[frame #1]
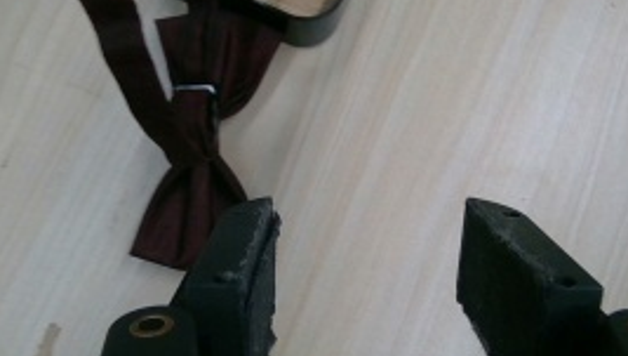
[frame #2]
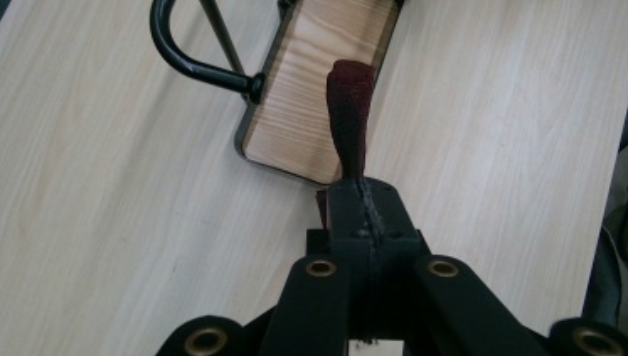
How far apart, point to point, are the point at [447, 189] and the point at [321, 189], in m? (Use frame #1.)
About 0.061 m, straight-line.

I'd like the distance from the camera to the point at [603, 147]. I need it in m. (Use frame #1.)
Around 0.251 m.

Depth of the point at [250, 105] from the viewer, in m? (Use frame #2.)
Approximately 0.318 m.

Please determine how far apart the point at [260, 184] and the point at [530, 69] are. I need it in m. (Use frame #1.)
They're about 0.147 m apart.

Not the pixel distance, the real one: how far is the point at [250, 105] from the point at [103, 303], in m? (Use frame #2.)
My estimate is 0.212 m.

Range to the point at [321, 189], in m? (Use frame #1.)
The camera is 0.242 m from the point at [321, 189].

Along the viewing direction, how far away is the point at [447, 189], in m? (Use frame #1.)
It's 0.244 m away.

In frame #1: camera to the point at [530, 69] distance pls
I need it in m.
Around 0.257 m.

